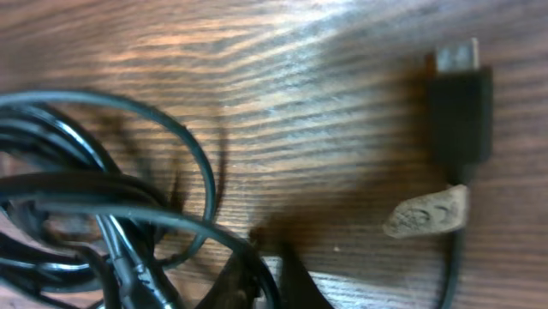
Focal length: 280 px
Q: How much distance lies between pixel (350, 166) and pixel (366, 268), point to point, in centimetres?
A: 3.5
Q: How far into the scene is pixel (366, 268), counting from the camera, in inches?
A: 3.5
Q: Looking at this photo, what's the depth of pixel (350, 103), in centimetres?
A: 7.7
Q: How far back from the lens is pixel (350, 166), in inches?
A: 3.2
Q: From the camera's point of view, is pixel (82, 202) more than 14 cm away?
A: No
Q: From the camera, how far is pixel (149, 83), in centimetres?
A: 9.6
